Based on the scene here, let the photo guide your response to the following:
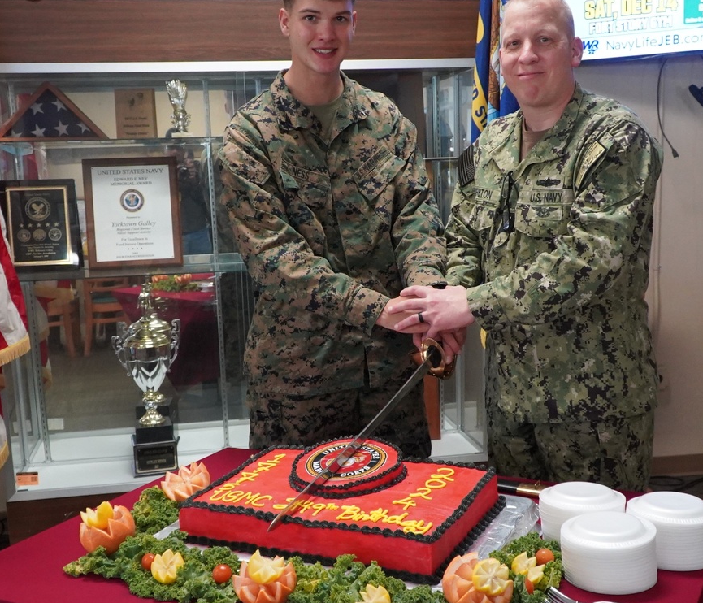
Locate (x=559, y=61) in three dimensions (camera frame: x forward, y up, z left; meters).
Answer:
(1.61, 0.50, -0.43)

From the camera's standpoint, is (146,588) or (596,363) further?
(596,363)

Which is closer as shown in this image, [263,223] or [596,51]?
[263,223]

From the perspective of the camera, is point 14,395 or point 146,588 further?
point 14,395

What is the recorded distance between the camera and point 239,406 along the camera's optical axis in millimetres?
2894

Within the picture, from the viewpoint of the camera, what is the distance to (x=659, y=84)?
3.27 meters

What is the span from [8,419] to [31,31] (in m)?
1.26

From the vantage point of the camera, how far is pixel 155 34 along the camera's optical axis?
246cm

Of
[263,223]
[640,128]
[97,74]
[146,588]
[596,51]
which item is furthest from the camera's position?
[596,51]

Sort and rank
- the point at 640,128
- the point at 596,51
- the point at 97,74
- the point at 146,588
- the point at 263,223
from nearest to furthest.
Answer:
1. the point at 146,588
2. the point at 640,128
3. the point at 263,223
4. the point at 97,74
5. the point at 596,51

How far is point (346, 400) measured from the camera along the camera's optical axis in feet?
6.72

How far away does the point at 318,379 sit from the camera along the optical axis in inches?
78.6

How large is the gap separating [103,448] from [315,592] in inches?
78.4

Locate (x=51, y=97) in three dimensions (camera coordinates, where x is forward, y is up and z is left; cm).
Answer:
(255, 67, 99)

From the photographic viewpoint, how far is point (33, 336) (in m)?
2.71

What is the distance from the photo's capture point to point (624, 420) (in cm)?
168

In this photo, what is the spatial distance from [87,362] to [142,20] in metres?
1.20

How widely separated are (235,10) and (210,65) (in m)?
0.19

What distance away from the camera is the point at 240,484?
1304mm

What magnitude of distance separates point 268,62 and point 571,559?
6.43 ft

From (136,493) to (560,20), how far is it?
126 centimetres

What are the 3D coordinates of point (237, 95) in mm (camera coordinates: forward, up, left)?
(2667, 708, 391)

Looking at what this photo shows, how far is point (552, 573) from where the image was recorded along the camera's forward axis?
107 centimetres
